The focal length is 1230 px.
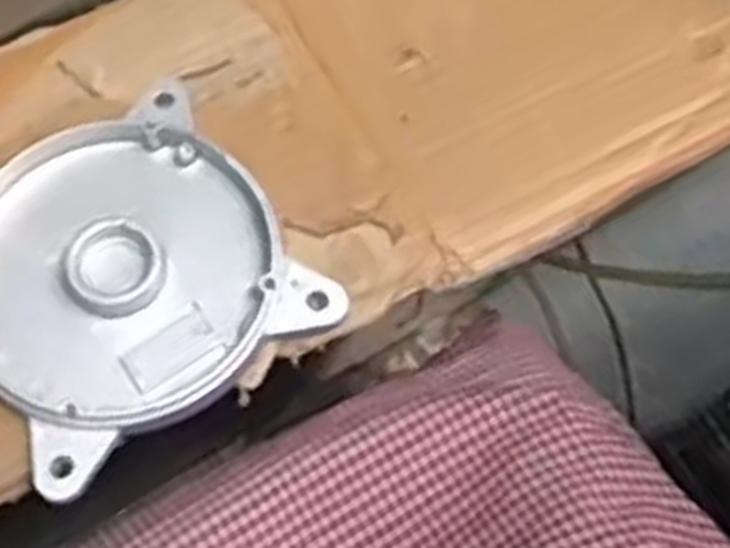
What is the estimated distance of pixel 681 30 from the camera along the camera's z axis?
24.07 inches

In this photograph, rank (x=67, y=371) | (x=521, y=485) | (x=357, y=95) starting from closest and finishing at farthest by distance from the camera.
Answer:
(x=67, y=371) < (x=357, y=95) < (x=521, y=485)

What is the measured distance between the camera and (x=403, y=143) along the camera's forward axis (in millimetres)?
572

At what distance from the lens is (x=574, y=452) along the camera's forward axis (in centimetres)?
70.7

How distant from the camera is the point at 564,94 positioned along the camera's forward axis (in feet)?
1.962

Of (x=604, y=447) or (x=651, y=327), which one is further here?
(x=651, y=327)

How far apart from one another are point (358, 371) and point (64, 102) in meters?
0.701

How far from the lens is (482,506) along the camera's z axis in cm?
69.2

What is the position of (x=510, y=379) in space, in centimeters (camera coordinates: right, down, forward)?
(8.7, 6.3, 74.3)

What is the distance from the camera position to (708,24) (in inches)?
23.98

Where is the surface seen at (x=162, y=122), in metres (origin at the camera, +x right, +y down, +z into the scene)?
(-0.092, -0.069, 0.552)

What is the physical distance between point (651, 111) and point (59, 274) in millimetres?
288

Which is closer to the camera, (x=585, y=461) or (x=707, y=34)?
(x=707, y=34)

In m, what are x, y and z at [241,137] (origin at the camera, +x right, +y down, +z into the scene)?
(-0.058, -0.065, 0.574)

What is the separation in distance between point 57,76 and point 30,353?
14.4 cm

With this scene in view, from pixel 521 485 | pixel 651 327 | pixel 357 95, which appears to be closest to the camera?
pixel 357 95

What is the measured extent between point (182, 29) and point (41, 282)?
5.99 inches

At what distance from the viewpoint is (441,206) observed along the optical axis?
0.560m

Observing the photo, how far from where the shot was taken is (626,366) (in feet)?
4.560

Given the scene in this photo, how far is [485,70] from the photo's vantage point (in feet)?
1.964

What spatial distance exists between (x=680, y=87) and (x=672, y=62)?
0.054 feet

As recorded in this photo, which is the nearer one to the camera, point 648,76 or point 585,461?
point 648,76

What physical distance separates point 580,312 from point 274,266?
91.4 cm
